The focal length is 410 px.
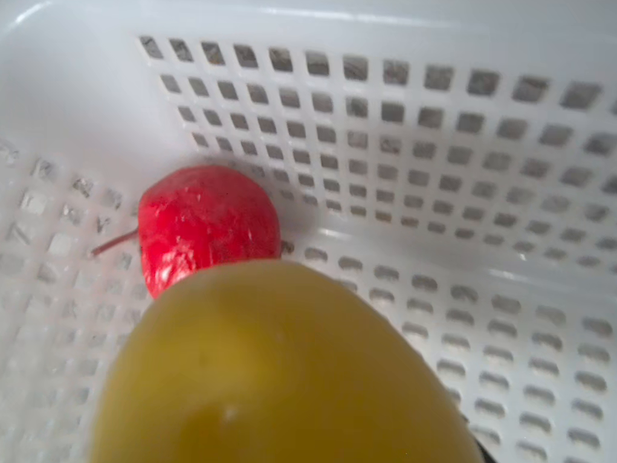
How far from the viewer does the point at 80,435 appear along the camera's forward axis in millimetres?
165

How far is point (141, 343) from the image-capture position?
0.074 m

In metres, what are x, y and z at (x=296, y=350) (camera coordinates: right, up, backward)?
(-0.002, -0.018, -0.067)

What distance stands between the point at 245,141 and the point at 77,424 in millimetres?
125

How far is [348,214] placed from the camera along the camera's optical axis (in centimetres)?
17.2

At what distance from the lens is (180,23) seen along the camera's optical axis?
108mm

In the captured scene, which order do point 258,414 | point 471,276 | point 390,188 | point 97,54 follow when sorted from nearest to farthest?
point 258,414 < point 97,54 < point 390,188 < point 471,276

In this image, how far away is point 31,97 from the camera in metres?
0.124

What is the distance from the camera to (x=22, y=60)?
11.8cm

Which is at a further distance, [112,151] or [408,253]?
[408,253]

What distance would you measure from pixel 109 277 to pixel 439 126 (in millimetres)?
136

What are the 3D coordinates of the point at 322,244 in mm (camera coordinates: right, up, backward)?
(6, -5, -183)

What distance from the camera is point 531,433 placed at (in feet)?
0.509

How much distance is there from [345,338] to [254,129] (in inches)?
3.57

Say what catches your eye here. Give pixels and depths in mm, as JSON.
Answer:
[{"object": "yellow potato", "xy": [286, 434], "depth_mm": 61}]

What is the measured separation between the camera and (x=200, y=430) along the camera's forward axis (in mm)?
62

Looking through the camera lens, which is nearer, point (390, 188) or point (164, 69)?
point (164, 69)

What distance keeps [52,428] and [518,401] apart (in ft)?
0.579
